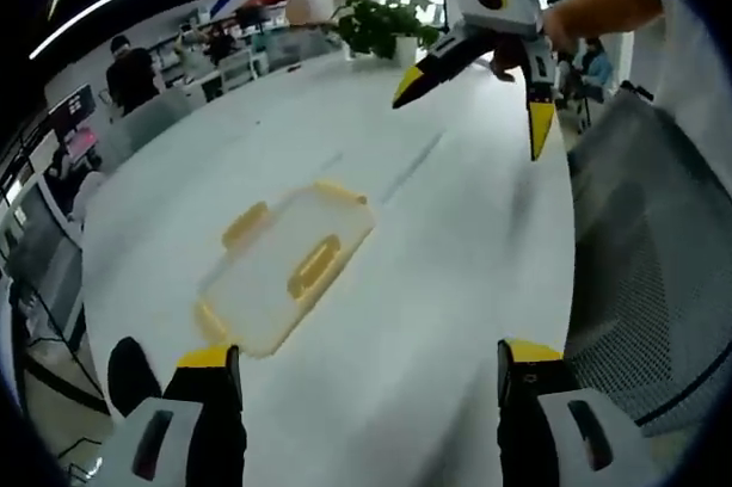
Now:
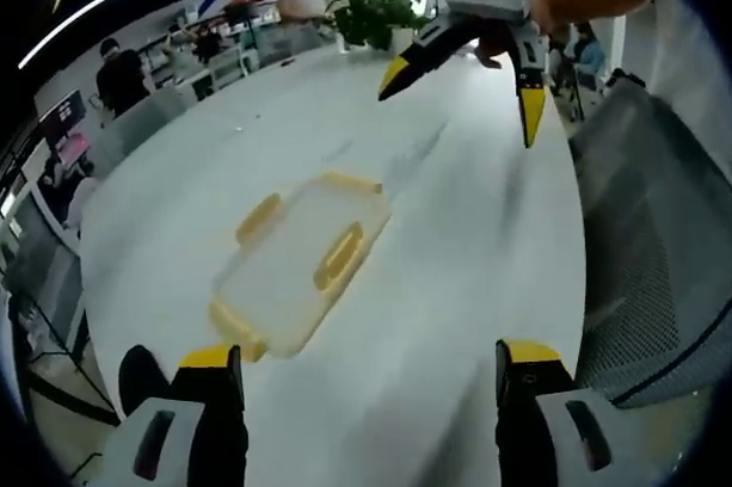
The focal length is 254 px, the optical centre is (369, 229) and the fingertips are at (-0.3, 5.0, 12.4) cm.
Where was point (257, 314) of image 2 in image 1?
[237, 317]
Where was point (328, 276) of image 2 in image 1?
[302, 285]
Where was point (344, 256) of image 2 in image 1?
[319, 266]
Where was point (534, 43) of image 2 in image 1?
[546, 58]
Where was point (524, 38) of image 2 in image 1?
[536, 53]
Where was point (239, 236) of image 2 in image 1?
[225, 241]
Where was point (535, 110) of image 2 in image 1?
[544, 124]
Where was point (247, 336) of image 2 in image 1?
[224, 336]
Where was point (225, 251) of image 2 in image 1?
[212, 254]
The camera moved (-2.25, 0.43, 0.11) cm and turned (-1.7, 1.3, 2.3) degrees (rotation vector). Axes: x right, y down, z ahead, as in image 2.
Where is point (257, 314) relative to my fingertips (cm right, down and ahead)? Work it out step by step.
Same point in image 1: (237, 317)
Lens distortion: too large to triangulate
Depth ≈ 18.7 cm
Right of the camera ≈ -9.3 cm
Down from the camera ≈ 7.0 cm
From the fingertips = (right, down, depth) - fingertips = (-9.3, 7.0, 18.7) - (-0.3, 5.0, 12.4) = (-9.0, 2.0, 6.3) cm
Between the fingers? no
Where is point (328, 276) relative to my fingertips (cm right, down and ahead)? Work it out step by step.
Same point in image 1: (302, 285)
Lens distortion: too large to triangulate
Depth ≈ 17.9 cm
Right of the camera = (x - centre x) × depth / focal length = (328 - 369) × 17.9 / 254 = -2.9 cm
Down from the camera = (y - centre y) × depth / focal length = (276 - 229) × 17.9 / 254 = 3.3 cm
From the fingertips = (right, down, depth) - fingertips = (-2.9, 3.3, 17.9) - (-0.3, 5.0, 12.4) = (-2.6, -1.7, 5.5) cm
Between the fingers? no
